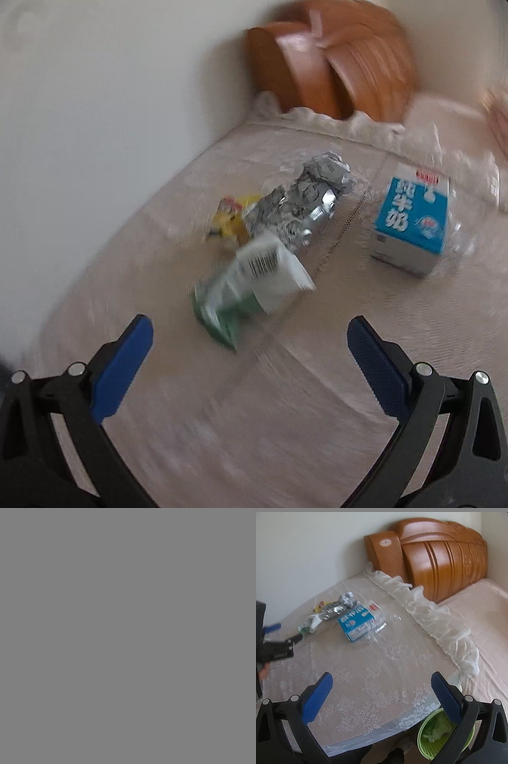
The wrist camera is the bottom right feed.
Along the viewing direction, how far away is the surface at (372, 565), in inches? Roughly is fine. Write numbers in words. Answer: nineteen inches
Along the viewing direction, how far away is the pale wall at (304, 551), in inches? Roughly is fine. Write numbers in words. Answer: thirteen inches
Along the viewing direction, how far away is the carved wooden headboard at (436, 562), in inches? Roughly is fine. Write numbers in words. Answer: twenty-one inches
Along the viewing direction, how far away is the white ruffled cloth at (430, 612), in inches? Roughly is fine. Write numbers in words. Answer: twelve inches
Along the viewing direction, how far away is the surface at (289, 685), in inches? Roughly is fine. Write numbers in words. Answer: ten inches
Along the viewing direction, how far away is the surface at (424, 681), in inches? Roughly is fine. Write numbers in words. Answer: eight inches
